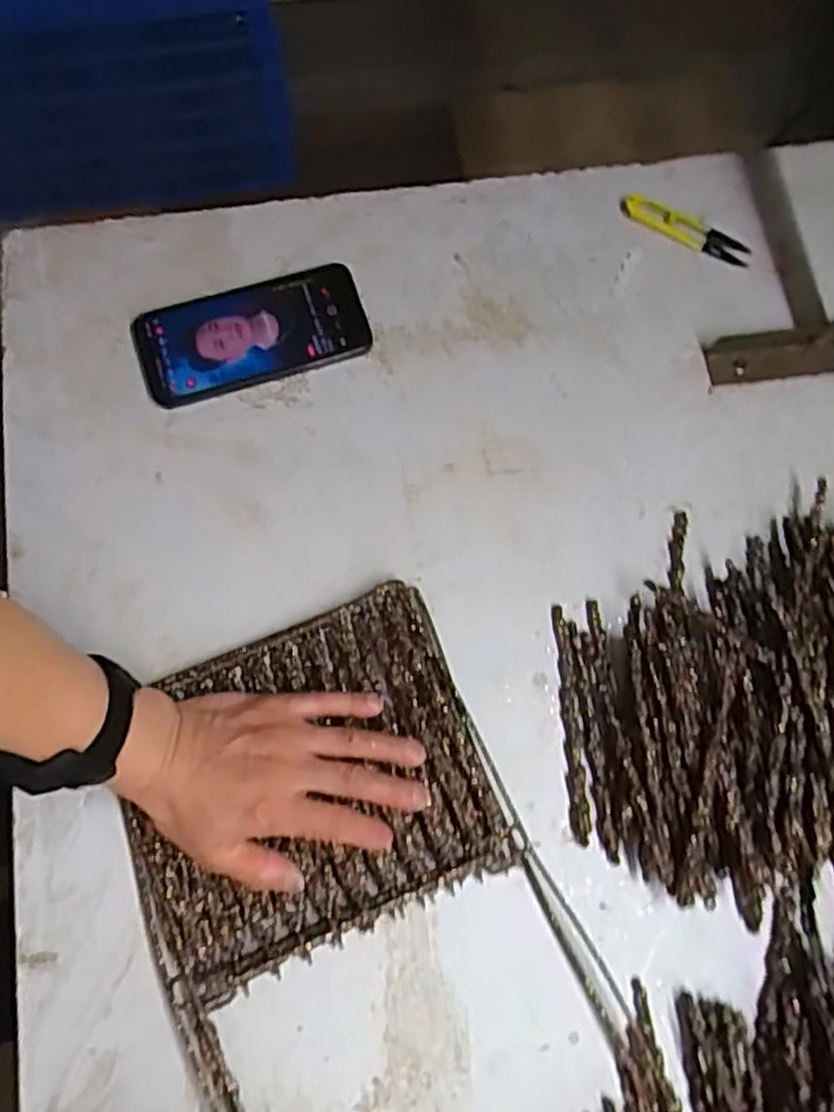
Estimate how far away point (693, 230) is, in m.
0.596
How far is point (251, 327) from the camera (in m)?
0.556
